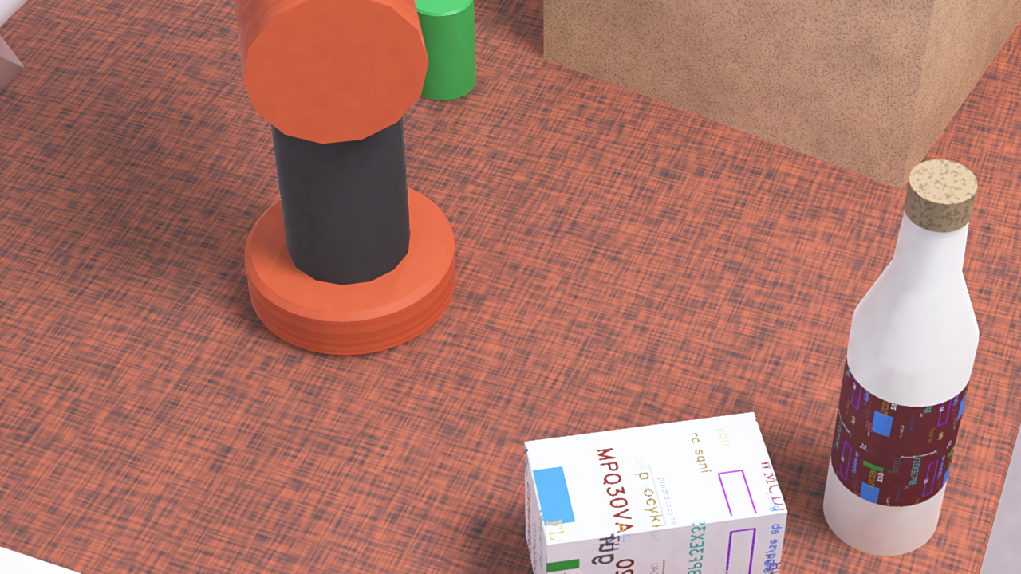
Out of the box at pixel [655, 501] and the cylinder at pixel [448, 47], the one further from the camera is the cylinder.
Relative to the camera, the bottle at pixel [906, 375] sits at a depth of 35.5 inches.
The direct distance between the cylinder at pixel [448, 47] and the bottle at pixel [906, 375] works out to 17.6 inches.
From where the picture was taken, the surface at [845, 26] is about 45.0 inches away.
